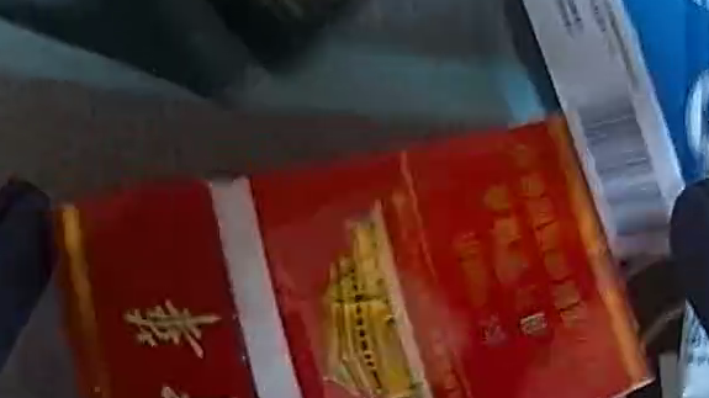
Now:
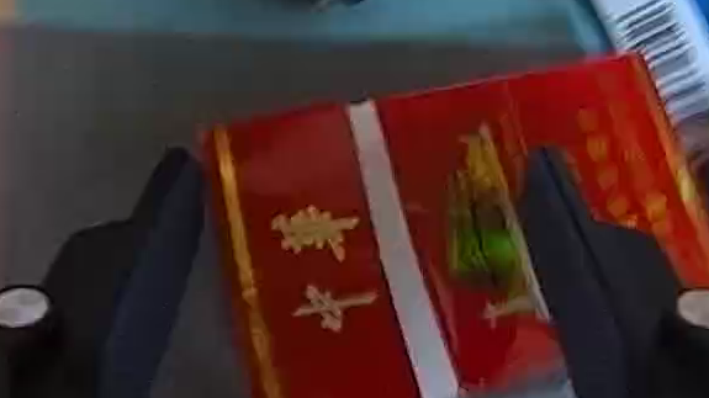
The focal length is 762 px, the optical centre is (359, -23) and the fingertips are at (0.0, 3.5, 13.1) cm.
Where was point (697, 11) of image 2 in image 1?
[665, 113]
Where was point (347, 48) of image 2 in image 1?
[260, 117]
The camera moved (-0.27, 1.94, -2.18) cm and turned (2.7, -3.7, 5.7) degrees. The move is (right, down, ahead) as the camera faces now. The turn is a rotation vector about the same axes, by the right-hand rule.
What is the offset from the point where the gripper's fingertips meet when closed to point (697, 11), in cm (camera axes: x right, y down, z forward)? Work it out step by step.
Match in image 1: (665, 113)
Lens distortion: significant, but it mostly cancels in the depth
Corrected for the turn = (665, 113) rotated by (-2.7, 3.7, -5.7) degrees = (741, 120)
Parallax in y = 120 - 11 = 109 px
Pixels from centre = 120 - (-23) = 143 px
Depth = (focal length · move down - pixels from centre · move ahead) / parallax = (762 · 1.94 - 143 · (-2.18)) / 109 = (1478.28 - (-311.74)) / 109 = 1790.02 / 109 = 16.4 cm
Right of the camera ≈ 7.8 cm
Down from the camera ≈ 0.8 cm
Offset = (right, down, depth) - fingertips = (7.8, 0.8, 16.4) - (0.0, 3.5, 13.1) = (7.8, -2.7, 3.3) cm
Between the fingers? no
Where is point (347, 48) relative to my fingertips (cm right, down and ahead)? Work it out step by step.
Match in image 1: (260, 117)
Lens distortion: small
Corrected for the turn = (260, 117) rotated by (-2.7, 3.7, -5.7) degrees = (325, 160)
Parallax in y = 160 - 48 = 112 px
Pixels from centre = 160 - (-23) = 183 px
Depth = (focal length · move down - pixels from centre · move ahead) / parallax = (762 · 1.94 - 183 · (-2.18)) / 112 = (1478.28 - (-398.94)) / 112 = 1877.22 / 112 = 16.8 cm
Right of the camera = (x - centre x) · depth / focal length = (347 - 359) · 16.8 / 762 = -0.3 cm
Down from the camera = (y - centre y) · depth / focal length = (48 - (-23)) · 16.8 / 762 = 1.6 cm
Offset = (right, down, depth) - fingertips = (-0.3, 1.6, 16.8) - (0.0, 3.5, 13.1) = (-0.3, -1.9, 3.7) cm
Between the fingers? no
